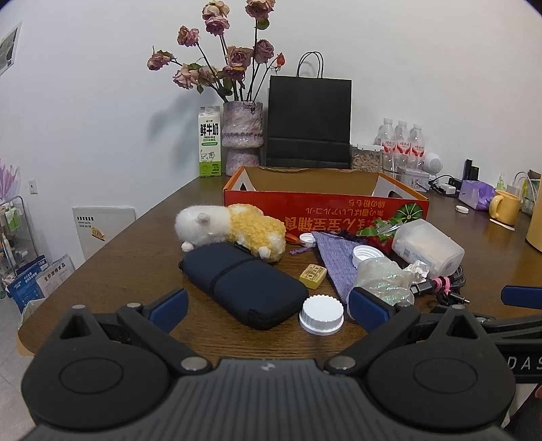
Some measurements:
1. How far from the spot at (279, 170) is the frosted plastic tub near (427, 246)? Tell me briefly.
Somewhere around 376 millimetres.
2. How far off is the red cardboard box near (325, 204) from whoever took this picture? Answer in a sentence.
It's roughly 357 millimetres from the lens.
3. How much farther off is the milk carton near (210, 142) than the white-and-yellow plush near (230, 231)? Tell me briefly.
About 459 millimetres.
